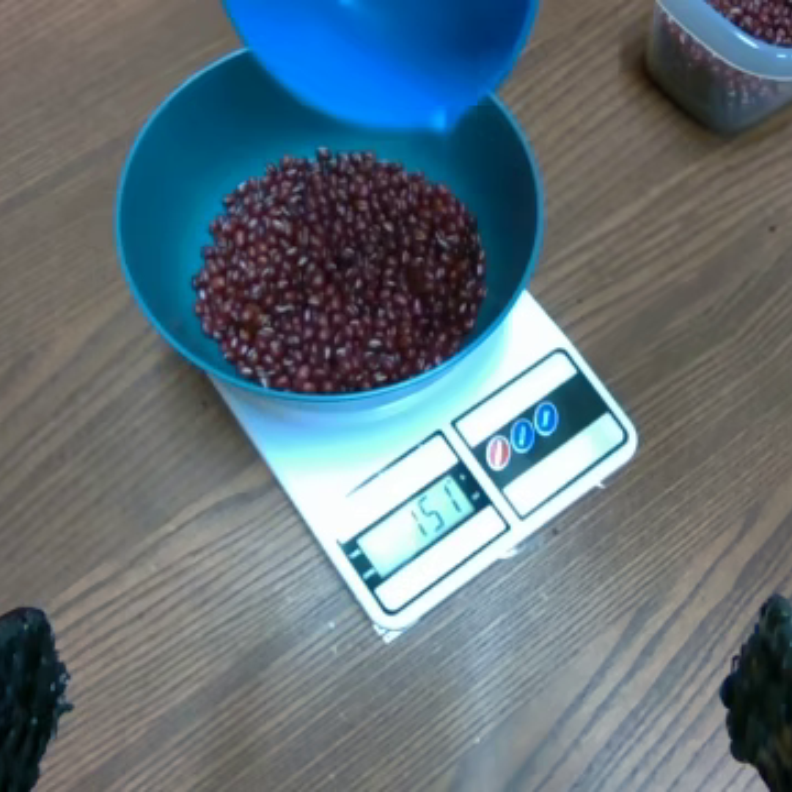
what correction lines the end effector up with the blue bowl at pixel (227, 124)? horizontal and vertical
Give it in inches.
=> 3.2 inches left and 1.6 inches up
distance gripper fingertips→the white scale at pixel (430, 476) (inches)?
=> roughly 9.2 inches
depth from camera for the blue bowl at pixel (227, 124)
Give it in inches.
=> roughly 12.6 inches
